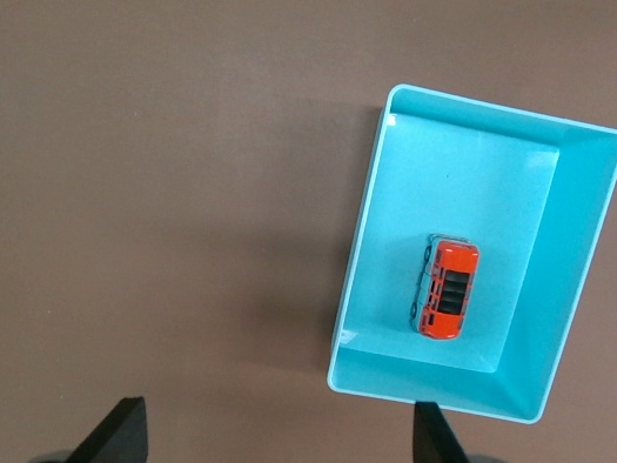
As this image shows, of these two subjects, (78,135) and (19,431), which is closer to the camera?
(78,135)

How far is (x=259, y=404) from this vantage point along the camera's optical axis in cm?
58.7

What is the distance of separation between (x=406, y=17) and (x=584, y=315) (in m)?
0.43

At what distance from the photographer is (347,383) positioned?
1.600 feet

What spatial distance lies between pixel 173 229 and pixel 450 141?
346mm

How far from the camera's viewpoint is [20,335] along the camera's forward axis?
0.57 metres

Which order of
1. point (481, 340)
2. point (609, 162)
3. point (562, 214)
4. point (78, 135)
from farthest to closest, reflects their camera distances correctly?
1. point (481, 340)
2. point (78, 135)
3. point (562, 214)
4. point (609, 162)

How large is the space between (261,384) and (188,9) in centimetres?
45.7

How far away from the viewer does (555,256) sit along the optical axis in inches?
19.69

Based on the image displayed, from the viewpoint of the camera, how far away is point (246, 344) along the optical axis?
574mm

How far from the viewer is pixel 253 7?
1.687 feet

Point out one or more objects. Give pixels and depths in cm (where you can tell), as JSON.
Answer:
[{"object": "blue box", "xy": [367, 250]}, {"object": "orange bus", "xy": [449, 289], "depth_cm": 50.1}]

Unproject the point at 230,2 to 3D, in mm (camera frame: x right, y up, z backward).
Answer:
(-86, 254, -513)

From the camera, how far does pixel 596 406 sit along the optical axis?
587mm

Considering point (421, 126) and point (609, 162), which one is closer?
point (609, 162)

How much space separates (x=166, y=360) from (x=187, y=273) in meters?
0.12

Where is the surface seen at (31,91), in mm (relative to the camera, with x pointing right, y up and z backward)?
(-319, 161, -528)

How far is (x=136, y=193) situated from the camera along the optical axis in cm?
54.6
